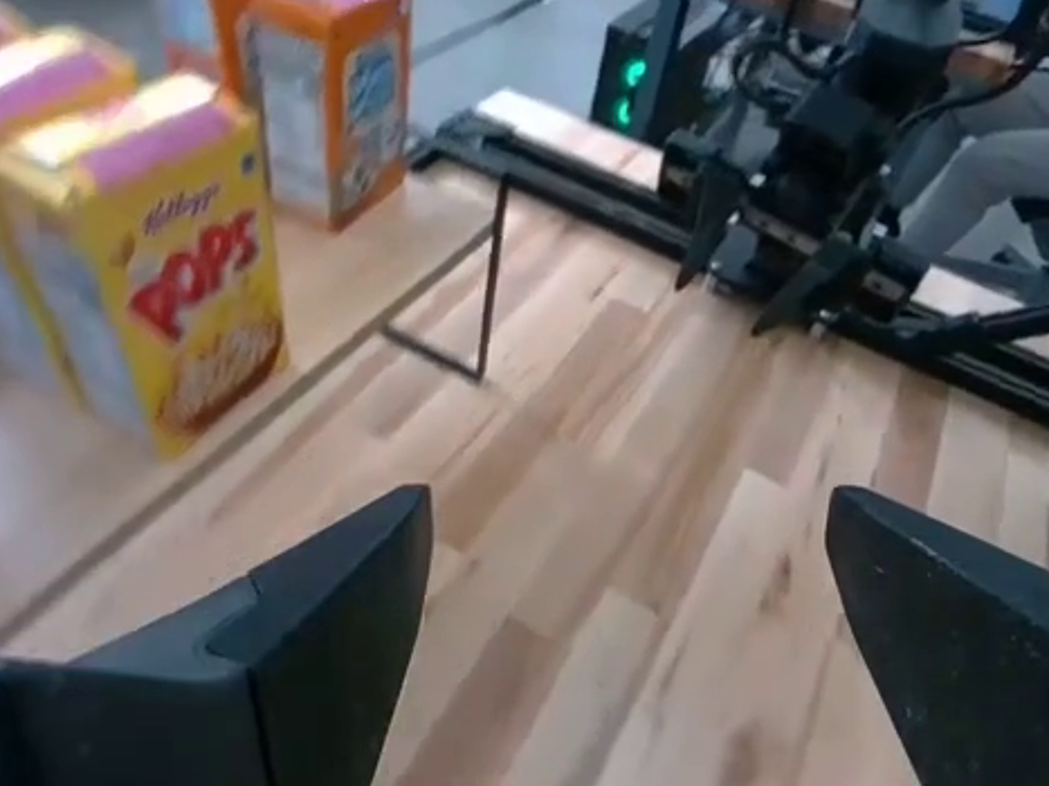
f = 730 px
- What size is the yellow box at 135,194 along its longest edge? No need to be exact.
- About 0.12 m.
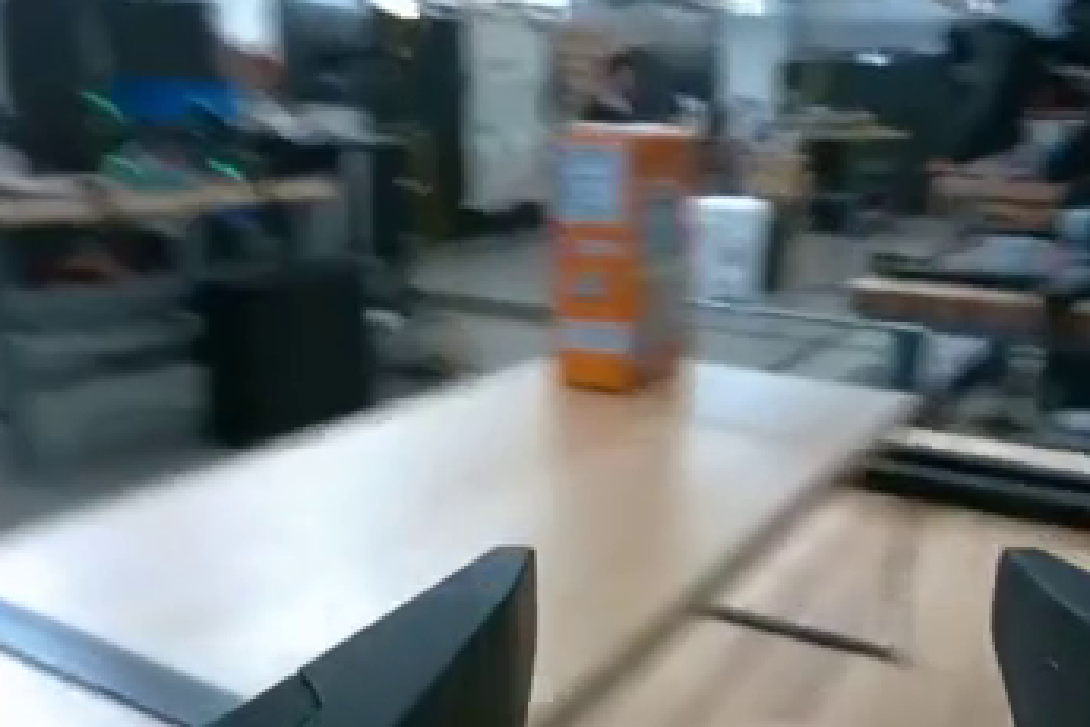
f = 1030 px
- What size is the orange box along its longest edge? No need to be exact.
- About 0.12 m.
